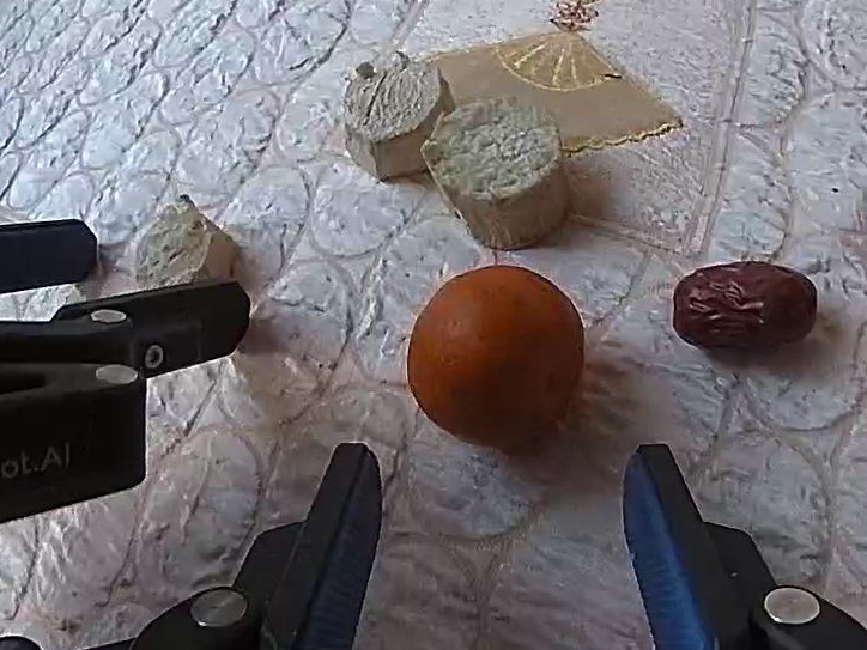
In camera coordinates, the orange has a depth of 12.6 centimeters.
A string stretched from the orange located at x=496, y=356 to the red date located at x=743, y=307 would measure 4.9 centimeters.
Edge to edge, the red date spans 1.8 centimeters.
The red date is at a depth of 13.5 centimeters.
